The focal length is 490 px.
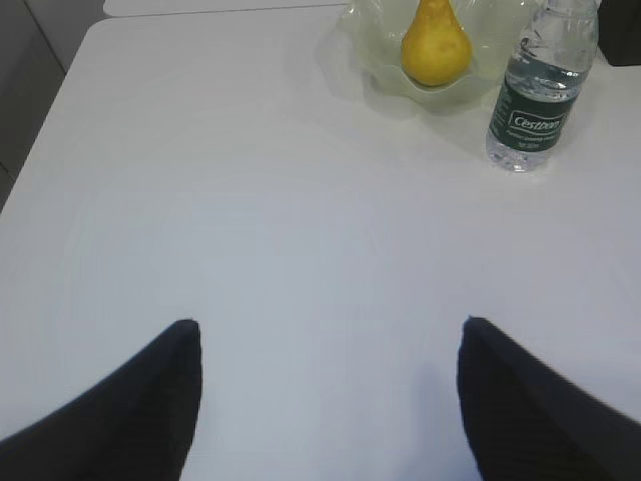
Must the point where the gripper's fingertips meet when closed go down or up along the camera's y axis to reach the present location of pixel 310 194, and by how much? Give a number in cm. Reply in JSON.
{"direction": "up", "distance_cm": 5.7}

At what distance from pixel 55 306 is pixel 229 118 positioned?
23.6 cm

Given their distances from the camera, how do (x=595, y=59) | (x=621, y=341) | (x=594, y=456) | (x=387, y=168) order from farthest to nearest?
(x=595, y=59) > (x=387, y=168) > (x=621, y=341) > (x=594, y=456)

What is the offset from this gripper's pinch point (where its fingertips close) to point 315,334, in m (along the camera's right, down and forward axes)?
(-0.005, 0.046, 0.226)

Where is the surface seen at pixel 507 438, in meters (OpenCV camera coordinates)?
(0.035, 0.040, 0.093)

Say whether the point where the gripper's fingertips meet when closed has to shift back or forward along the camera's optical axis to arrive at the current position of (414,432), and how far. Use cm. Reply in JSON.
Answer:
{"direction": "forward", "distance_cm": 18.2}

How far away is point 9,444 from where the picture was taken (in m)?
0.069

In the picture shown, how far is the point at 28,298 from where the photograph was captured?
1.239 feet

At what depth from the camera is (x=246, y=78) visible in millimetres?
540

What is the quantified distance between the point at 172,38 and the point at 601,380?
1.821 feet

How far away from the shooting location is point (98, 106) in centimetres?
52.0

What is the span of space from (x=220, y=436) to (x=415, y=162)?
277 mm

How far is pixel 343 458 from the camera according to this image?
0.971 ft

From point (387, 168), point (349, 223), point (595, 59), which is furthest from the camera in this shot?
point (595, 59)

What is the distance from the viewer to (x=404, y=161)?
44.9cm

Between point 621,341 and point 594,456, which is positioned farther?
point 621,341

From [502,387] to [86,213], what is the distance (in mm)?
410

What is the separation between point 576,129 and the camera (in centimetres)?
46.1

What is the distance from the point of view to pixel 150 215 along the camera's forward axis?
1.390 feet

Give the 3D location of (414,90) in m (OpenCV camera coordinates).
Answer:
(0.088, -0.125, 0.463)

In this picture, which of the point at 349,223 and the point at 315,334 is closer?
the point at 315,334

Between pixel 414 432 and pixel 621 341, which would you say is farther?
pixel 621 341

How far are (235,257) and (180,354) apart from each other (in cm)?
29.2

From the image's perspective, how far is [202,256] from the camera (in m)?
0.394

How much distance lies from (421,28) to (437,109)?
0.254ft

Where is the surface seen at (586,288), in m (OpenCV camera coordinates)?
(0.192, 0.046, 0.359)

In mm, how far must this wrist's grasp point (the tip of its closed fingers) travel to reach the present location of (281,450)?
210
